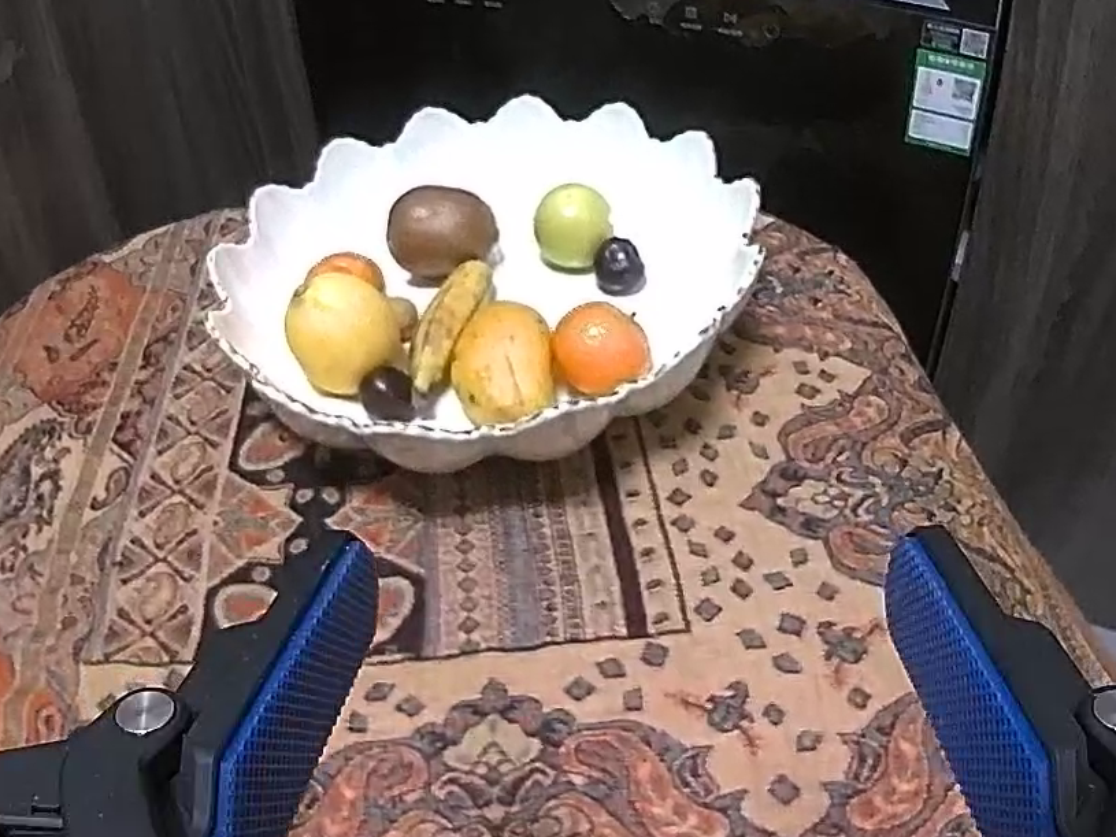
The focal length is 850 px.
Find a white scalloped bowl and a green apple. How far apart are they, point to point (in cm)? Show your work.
White scalloped bowl: pixel (689, 218), depth ≈ 46.7 cm
Green apple: pixel (575, 213), depth ≈ 46.6 cm
Difference across the image ≈ 6.3 cm
Depth difference = 46.7 - 46.6 = 0.1 cm
Straight-line distance = √(difference across the image² + depth difference²) = √(6.3² + 0.1²) = 6.3 cm
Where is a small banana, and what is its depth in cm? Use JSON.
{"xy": [468, 286], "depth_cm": 43.5}
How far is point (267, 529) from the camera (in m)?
0.35
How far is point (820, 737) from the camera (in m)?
0.27
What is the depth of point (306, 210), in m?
0.47
